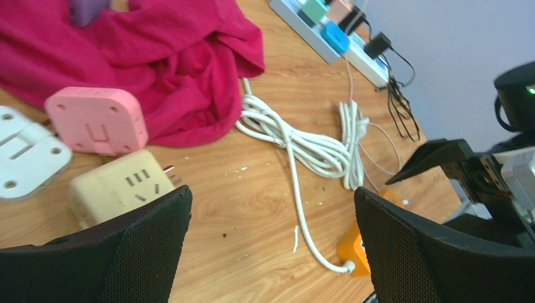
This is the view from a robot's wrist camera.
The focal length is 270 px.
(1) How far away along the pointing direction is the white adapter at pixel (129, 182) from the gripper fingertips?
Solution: Roughly 26 mm.
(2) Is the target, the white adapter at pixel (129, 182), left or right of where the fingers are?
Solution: Left.
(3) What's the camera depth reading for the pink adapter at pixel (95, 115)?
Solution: Roughly 206 mm.
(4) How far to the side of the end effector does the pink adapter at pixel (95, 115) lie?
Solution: Left by 135 mm.
